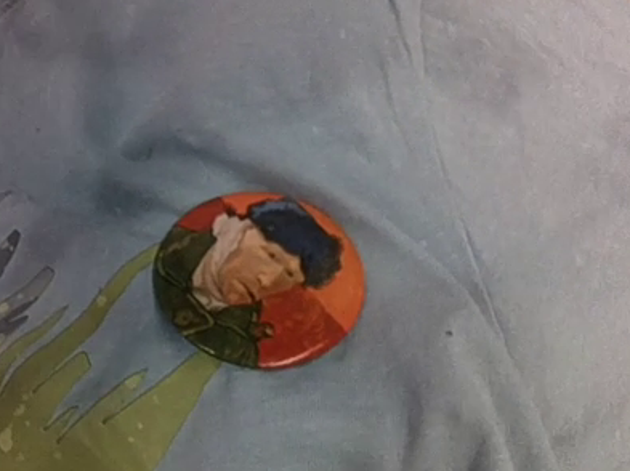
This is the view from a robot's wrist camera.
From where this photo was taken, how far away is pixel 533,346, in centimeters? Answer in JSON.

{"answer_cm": 11.7}

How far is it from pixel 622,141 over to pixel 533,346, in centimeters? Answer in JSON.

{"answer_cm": 6.7}

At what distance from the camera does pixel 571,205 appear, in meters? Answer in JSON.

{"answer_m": 0.132}

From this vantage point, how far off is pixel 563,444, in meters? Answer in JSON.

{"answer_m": 0.107}

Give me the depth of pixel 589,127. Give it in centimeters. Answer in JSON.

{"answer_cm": 14.2}

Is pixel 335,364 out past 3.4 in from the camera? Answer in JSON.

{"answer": true}

